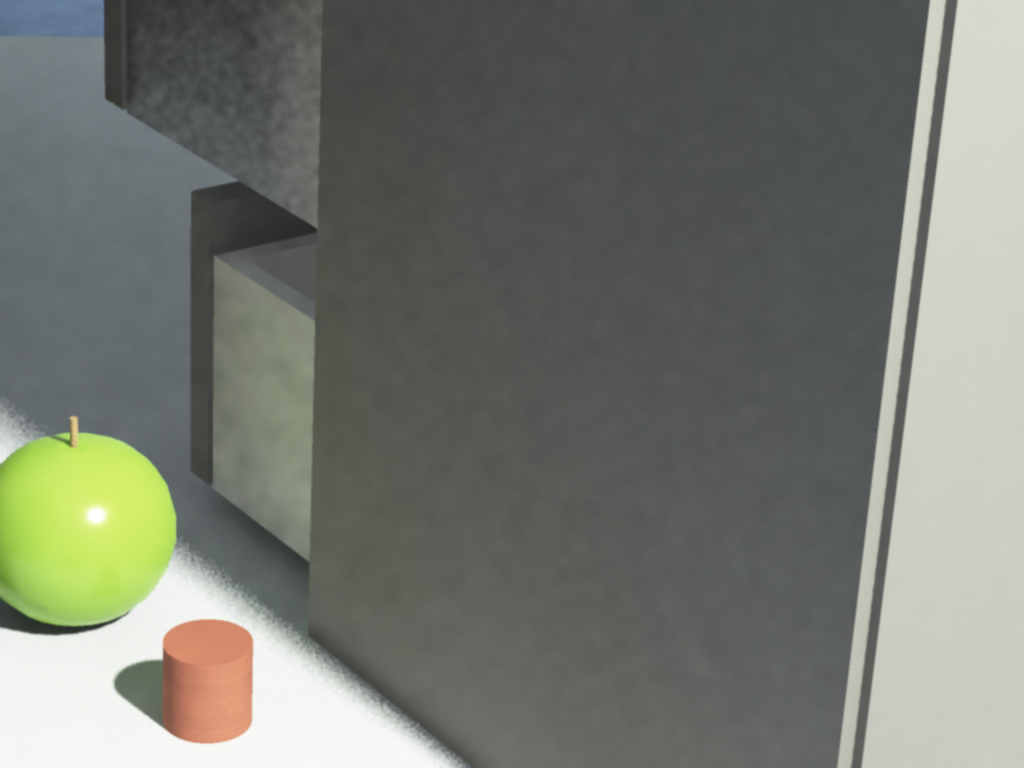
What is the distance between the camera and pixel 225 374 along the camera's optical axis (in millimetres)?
943

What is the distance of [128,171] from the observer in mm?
1268

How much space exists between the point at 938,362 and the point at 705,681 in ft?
0.411

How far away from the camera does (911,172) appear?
626 mm

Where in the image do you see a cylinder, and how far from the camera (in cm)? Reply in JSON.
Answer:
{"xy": [207, 681], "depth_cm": 83.0}

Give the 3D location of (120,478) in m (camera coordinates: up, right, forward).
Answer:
(-0.030, -0.124, 0.876)

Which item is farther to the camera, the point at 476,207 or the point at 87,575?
the point at 87,575

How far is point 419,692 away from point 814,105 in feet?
0.915

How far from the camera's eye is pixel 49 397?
105.1 centimetres

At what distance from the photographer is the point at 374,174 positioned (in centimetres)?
80.7

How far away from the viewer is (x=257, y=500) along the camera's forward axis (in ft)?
3.099

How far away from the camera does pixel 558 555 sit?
773 mm

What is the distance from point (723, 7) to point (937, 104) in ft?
0.226

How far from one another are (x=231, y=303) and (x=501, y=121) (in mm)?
206

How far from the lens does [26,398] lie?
1049 mm

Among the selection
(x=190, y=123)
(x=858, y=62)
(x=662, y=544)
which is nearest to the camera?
(x=858, y=62)

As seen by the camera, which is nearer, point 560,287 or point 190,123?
point 560,287

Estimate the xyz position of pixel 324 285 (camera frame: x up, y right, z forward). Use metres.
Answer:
(0.030, -0.057, 0.844)
